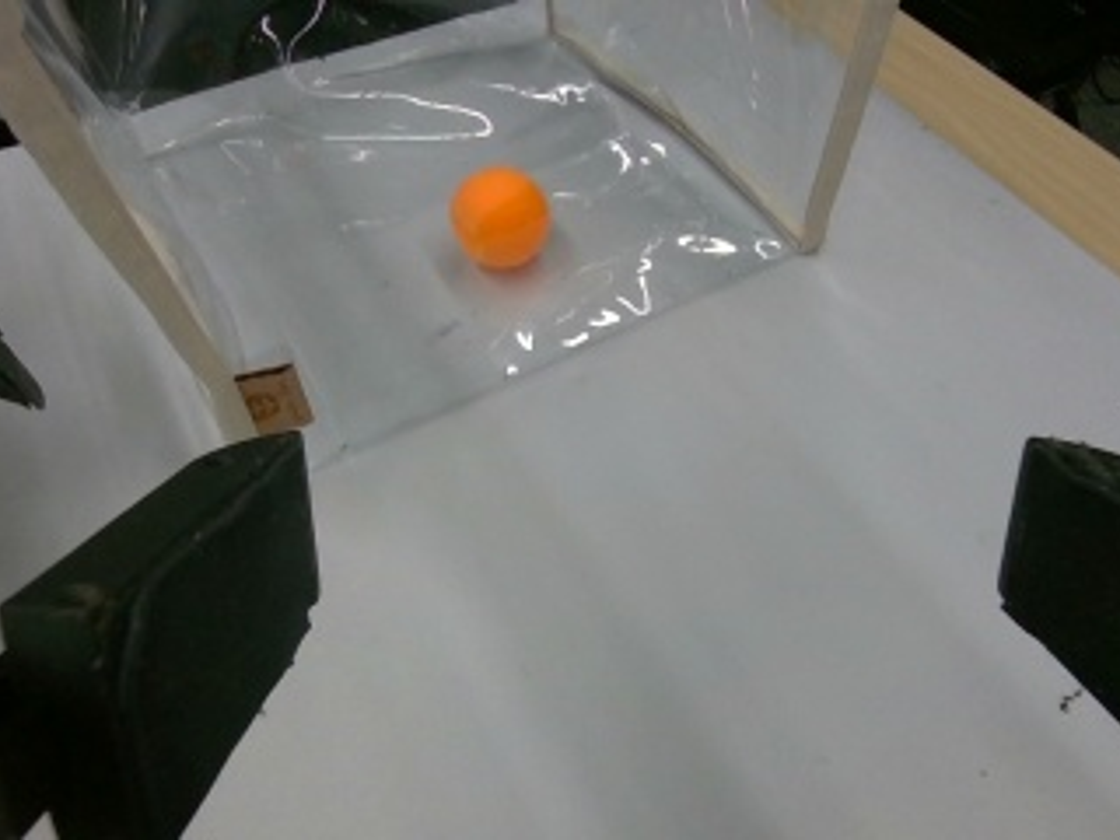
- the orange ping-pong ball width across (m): 0.038
